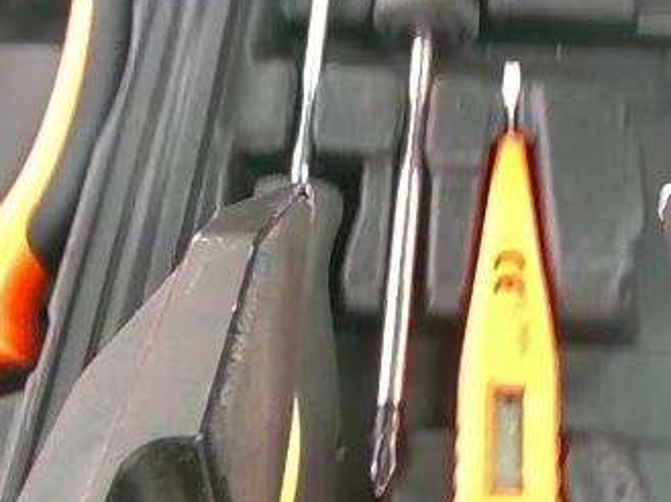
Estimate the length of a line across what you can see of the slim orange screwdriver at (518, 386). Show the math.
Actual size ≈ 1.7 cm
Opposite edges: (457, 386), (559, 386)
Apparent size = 559 - 457 = 102 px
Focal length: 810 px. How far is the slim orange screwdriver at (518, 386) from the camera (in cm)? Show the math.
Distance = focal length * actual size / apparent size = 810 * 1.7 / 102 = 13.5 cm
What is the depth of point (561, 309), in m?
0.143
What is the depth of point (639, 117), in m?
0.171
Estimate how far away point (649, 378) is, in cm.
13.9
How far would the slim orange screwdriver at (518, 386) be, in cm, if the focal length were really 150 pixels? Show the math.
Distance = focal length * actual size / apparent size = 150 * 1.7 / 102 = 2.5 cm
